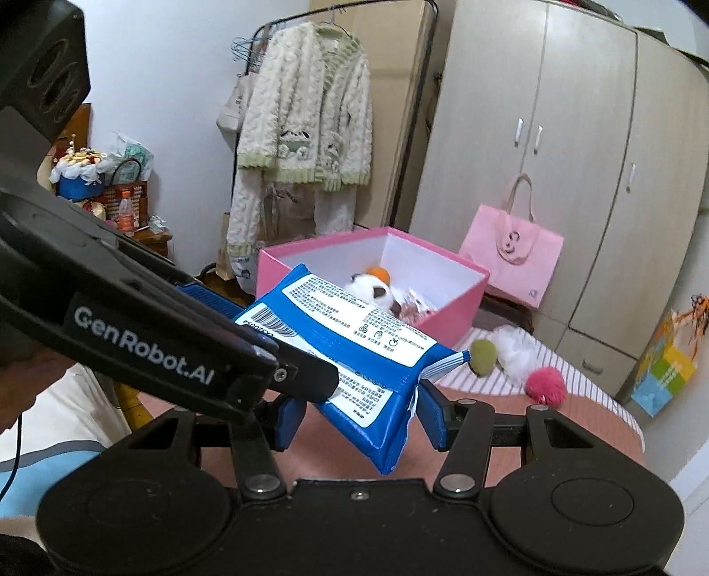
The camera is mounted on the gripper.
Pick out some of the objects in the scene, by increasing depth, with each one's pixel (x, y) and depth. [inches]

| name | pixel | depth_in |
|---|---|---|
| pink pom-pom | [546, 386] | 15.2 |
| green pom-pom | [484, 352] | 16.9 |
| white fluffy pom-pom | [516, 348] | 17.0 |
| pink box | [453, 284] | 20.9 |
| pink tote bag | [520, 256] | 37.3 |
| plastic bottle | [126, 224] | 38.2 |
| white knit cardigan | [308, 118] | 39.8 |

